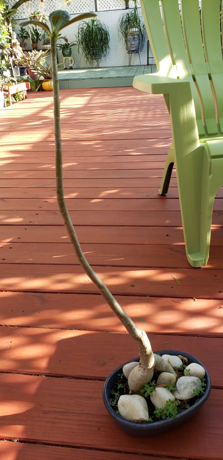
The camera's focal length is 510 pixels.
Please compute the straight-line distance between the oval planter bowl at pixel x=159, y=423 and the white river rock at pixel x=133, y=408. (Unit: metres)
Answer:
0.056 meters
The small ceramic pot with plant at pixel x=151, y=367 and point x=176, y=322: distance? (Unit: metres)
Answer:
0.273 meters
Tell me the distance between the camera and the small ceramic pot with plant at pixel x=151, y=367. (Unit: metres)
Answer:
0.955 meters
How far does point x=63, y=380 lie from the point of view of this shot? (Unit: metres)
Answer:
1.070 meters
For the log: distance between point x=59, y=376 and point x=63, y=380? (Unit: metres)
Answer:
0.014 meters
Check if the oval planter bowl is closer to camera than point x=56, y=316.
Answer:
yes
